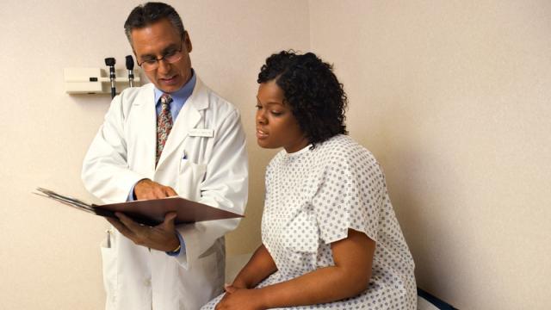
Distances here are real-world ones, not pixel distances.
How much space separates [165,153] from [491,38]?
3.31 feet

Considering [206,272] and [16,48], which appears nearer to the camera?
[206,272]

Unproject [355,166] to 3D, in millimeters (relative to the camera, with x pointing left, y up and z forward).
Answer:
(-199, -29, 1108)

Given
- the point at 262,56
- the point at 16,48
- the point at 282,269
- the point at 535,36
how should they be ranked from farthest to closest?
the point at 262,56 > the point at 16,48 > the point at 282,269 > the point at 535,36

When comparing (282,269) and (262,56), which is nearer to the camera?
(282,269)

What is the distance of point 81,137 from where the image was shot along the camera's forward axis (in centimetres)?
198

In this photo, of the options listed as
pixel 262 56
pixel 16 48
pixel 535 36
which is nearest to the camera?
pixel 535 36

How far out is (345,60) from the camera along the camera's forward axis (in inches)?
76.6

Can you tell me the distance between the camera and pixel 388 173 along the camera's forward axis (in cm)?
167

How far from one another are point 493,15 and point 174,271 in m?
1.18

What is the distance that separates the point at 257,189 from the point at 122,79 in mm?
820

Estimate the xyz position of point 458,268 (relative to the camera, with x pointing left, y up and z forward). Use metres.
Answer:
(-0.54, -0.34, 1.33)

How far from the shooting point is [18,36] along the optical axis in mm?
1869

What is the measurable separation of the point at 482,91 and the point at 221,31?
1.31 metres

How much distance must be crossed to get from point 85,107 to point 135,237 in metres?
0.95

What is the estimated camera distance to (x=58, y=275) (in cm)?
198

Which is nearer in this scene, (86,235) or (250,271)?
(250,271)

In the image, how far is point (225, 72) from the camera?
84.9 inches

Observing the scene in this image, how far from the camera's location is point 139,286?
1461 millimetres

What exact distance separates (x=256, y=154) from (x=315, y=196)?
1145 millimetres

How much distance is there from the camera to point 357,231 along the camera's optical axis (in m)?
1.07

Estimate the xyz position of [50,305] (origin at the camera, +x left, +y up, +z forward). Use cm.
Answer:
(99, -66, 197)

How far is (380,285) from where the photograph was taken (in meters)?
1.15
